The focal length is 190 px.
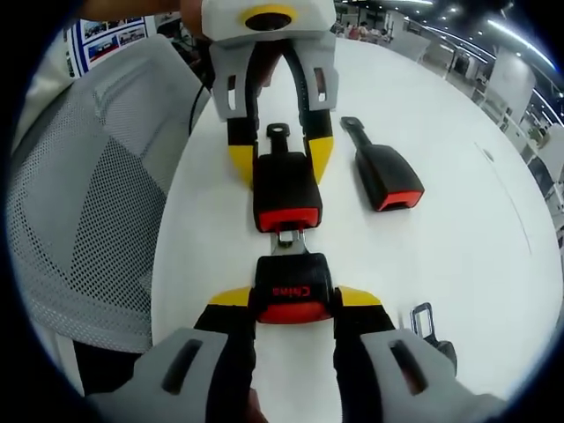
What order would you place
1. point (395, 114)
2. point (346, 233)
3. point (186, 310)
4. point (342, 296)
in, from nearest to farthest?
point (342, 296) → point (186, 310) → point (346, 233) → point (395, 114)

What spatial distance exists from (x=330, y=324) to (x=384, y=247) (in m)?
0.09

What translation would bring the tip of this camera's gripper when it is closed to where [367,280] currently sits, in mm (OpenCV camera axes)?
(64, -4, 15)

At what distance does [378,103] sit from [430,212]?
0.28 meters

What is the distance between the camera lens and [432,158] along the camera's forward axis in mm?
236

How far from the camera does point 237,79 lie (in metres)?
0.11

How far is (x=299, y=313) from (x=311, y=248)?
6.3 centimetres

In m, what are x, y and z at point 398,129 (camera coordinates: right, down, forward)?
(0.202, -0.150, 0.273)

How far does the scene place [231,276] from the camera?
0.14 metres

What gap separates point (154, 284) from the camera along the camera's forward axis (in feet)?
0.44

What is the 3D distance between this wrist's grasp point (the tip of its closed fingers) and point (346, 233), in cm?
7.6

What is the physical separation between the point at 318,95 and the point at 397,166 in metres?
0.11

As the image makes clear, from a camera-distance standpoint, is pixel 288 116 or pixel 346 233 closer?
pixel 346 233

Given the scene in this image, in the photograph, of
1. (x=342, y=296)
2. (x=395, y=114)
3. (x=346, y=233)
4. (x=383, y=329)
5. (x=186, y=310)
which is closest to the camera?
(x=383, y=329)

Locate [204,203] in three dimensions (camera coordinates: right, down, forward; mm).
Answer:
(-87, -9, 182)

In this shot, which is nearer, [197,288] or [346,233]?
[197,288]

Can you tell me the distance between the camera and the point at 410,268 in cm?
14.4

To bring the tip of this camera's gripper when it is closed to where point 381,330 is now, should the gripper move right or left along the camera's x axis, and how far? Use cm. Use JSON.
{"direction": "right", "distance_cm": 3.7}

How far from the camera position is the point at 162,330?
0.364 ft

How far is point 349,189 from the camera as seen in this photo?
193mm

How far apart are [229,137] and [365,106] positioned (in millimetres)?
305

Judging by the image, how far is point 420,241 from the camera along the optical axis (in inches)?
6.22

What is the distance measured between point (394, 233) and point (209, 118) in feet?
1.07

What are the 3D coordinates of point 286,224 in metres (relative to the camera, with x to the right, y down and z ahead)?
(-0.001, 0.010, 0.146)

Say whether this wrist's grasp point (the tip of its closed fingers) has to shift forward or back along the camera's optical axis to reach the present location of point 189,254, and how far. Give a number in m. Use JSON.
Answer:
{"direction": "forward", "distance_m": 0.026}

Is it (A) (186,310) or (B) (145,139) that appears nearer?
(A) (186,310)

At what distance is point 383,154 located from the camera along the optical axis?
0.17 m
